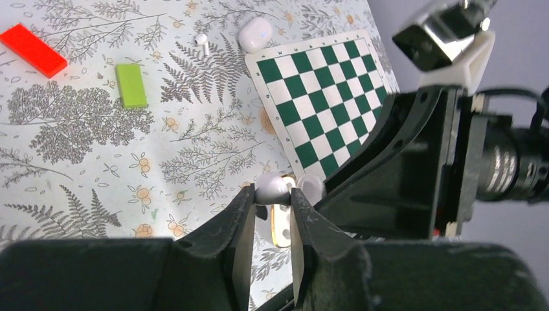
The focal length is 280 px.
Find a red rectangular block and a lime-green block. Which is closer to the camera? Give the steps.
Red rectangular block: at (17, 38), depth ≈ 27.4 cm
Lime-green block: at (128, 70), depth ≈ 32.4 cm
Comparison: 27.4 < 32.4
Closer to the camera: red rectangular block
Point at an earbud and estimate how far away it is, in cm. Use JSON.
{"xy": [201, 39], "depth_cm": 38.4}
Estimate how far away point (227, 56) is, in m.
0.414
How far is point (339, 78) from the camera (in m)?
0.537
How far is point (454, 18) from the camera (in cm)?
17.5
